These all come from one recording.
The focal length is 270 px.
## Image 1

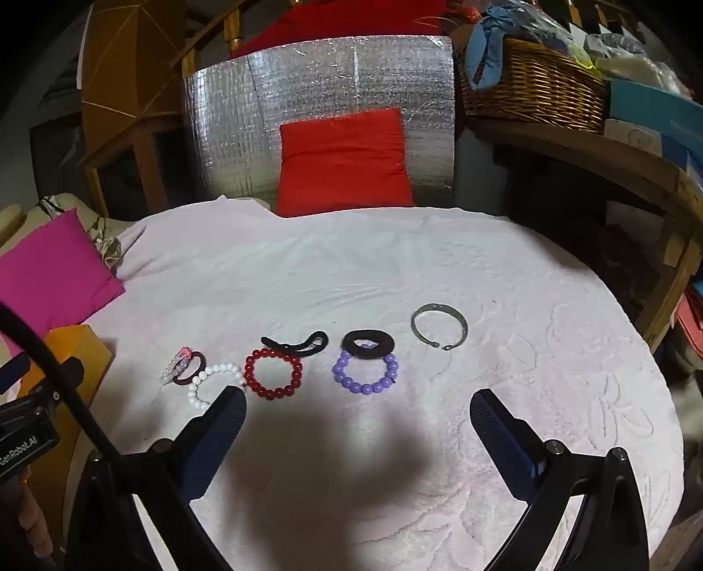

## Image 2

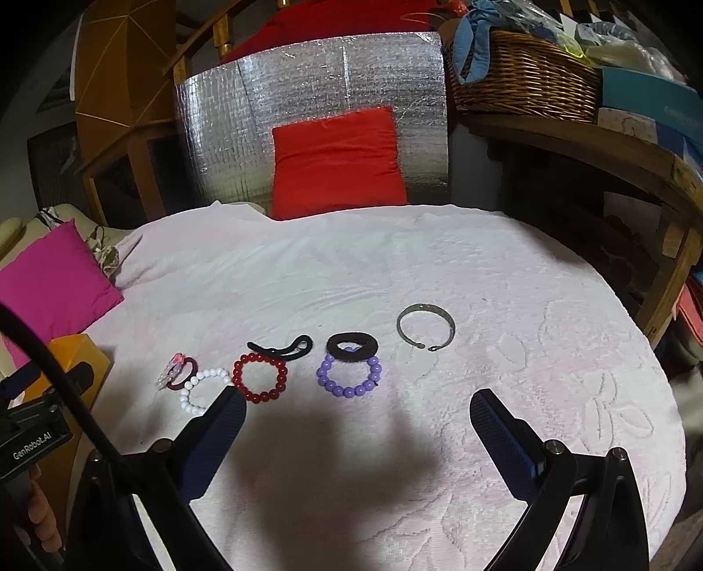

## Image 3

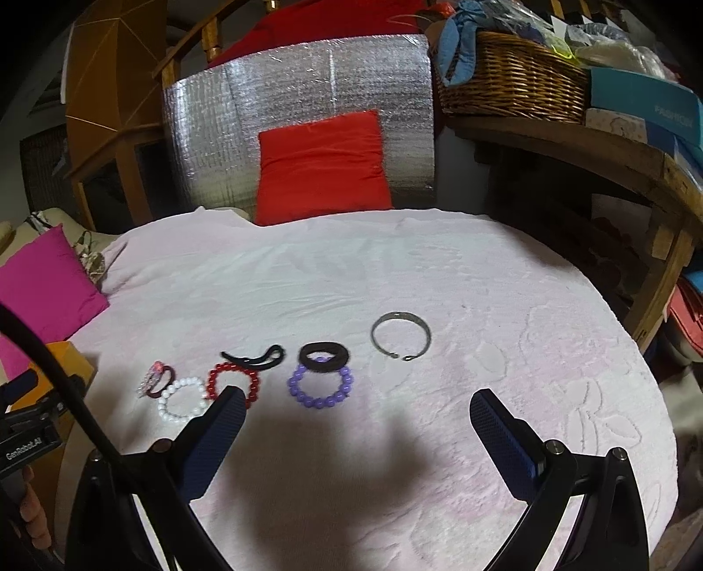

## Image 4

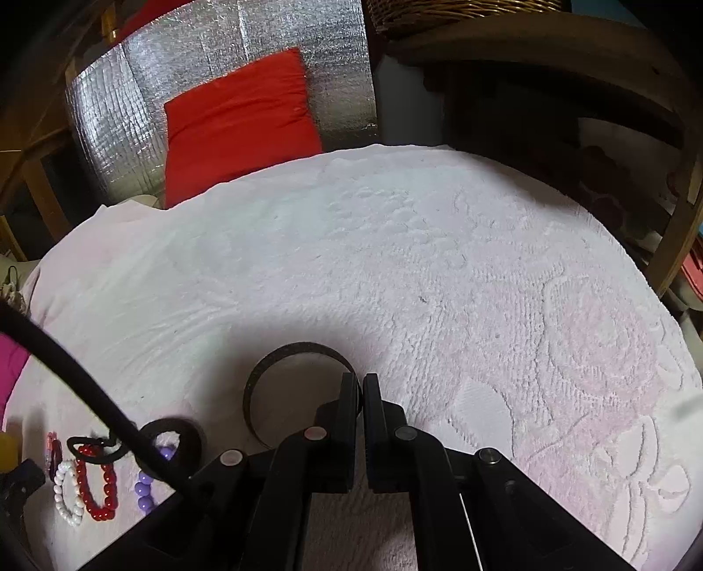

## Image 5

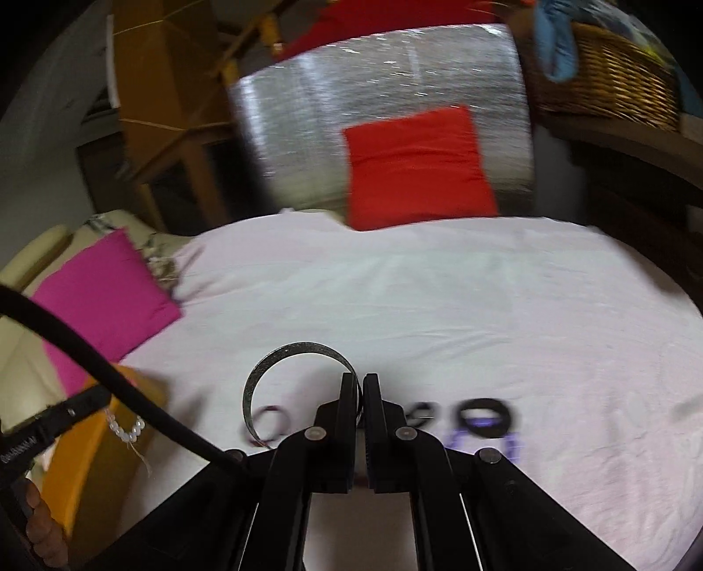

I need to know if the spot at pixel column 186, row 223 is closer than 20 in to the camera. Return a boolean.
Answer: false
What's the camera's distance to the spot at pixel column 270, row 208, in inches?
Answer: 39.6 in
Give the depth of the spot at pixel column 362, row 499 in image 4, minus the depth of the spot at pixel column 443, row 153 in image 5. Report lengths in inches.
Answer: -20.5 in
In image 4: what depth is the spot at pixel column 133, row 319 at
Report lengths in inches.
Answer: 7.7 in
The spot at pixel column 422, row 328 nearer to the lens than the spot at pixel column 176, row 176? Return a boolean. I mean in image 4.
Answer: true
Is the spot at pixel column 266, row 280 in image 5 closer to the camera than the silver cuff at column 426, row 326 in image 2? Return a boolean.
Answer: false
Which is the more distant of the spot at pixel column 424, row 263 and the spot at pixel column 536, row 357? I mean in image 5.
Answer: the spot at pixel column 424, row 263
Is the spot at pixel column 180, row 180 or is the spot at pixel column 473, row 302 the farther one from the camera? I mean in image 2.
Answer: the spot at pixel column 180, row 180
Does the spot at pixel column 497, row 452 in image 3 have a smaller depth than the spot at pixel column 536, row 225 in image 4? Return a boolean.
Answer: true
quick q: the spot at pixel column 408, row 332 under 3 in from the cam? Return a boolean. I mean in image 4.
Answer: false
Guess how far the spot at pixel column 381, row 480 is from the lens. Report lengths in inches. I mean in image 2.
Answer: 6.6 in
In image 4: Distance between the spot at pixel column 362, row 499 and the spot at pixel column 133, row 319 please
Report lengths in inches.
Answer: 9.9 in
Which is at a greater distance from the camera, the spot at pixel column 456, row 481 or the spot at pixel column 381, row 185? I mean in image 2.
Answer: the spot at pixel column 381, row 185
